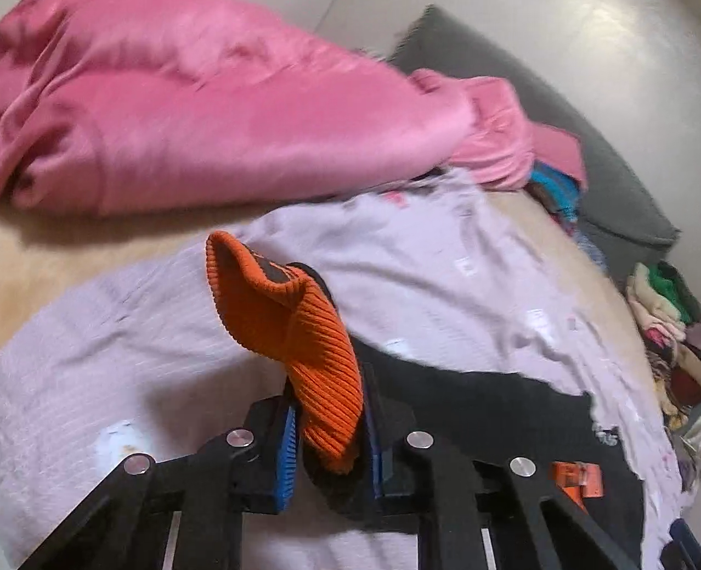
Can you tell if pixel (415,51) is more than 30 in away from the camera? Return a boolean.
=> true
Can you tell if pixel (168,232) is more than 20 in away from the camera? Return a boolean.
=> false
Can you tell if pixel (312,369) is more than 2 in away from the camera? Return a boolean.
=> true
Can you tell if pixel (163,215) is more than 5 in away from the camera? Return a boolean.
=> true
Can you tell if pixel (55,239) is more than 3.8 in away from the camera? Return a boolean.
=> true
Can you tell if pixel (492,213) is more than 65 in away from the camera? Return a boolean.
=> false
